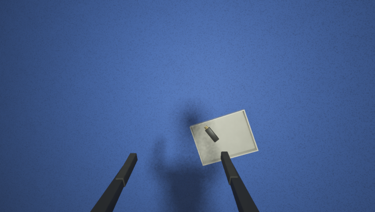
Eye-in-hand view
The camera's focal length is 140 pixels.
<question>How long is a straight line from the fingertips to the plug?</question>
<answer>Approximately 0.195 m</answer>
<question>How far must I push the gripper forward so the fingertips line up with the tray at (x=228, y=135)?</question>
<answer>Approximately 0.166 m</answer>
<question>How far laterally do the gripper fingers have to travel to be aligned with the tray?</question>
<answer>Right: 0.108 m</answer>
